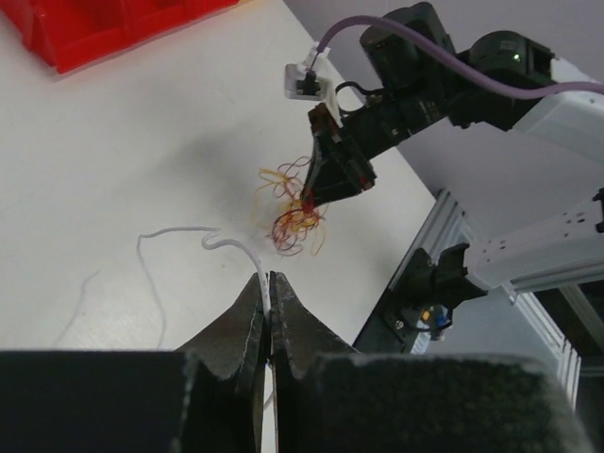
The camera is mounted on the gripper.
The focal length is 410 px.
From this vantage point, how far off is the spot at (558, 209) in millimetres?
Looks like 883mm.

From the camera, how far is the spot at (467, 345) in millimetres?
Somewhere near 837mm.

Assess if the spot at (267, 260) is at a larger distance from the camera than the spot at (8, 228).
yes

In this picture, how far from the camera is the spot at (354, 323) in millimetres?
It's 668mm away.

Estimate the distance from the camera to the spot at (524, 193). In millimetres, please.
Somewhere near 896mm.

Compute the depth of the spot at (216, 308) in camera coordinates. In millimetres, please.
It's roughly 530mm from the lens.

